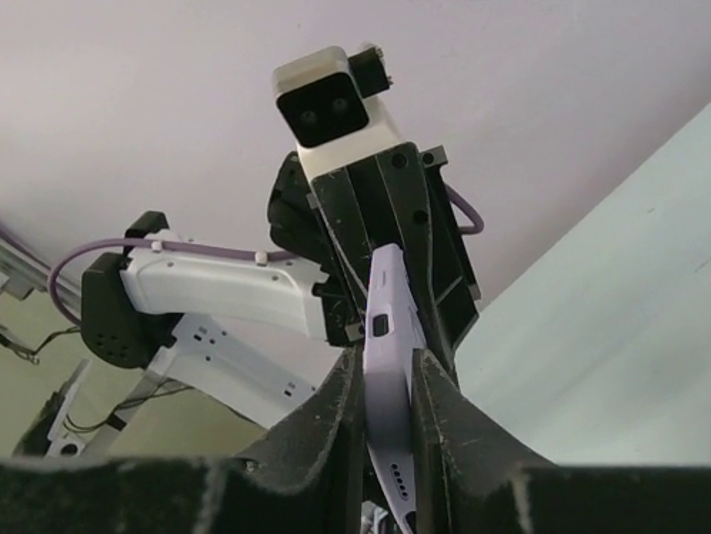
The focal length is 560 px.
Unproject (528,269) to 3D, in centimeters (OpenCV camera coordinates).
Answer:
(25.0, 0.3, 78.9)

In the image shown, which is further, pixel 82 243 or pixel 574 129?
pixel 82 243

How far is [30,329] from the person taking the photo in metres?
0.927

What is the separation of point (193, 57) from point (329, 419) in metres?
0.758

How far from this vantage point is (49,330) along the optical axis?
0.935 meters

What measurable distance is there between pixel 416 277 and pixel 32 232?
0.806 meters

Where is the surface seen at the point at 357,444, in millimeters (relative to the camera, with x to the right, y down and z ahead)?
(0, 33, 101)

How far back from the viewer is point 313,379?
94.9cm

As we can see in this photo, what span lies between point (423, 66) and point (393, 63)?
3.9cm

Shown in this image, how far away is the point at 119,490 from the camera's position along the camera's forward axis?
3.4cm

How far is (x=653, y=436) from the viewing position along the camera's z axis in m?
0.436

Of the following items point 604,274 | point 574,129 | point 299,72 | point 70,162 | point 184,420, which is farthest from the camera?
point 184,420

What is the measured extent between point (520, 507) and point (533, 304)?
0.721m

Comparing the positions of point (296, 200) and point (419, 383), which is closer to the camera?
point (419, 383)

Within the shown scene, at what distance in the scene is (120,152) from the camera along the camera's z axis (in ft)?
2.678

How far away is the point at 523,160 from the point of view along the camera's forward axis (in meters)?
0.777

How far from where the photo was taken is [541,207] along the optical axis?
2.629 ft

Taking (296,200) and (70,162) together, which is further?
(70,162)

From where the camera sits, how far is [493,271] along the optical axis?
0.846 metres

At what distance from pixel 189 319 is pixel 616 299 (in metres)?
0.446

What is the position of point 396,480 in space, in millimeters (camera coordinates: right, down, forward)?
(11, 56, 144)

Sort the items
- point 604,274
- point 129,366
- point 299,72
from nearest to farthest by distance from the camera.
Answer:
point 299,72
point 129,366
point 604,274

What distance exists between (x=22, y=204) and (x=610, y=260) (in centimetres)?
82.7
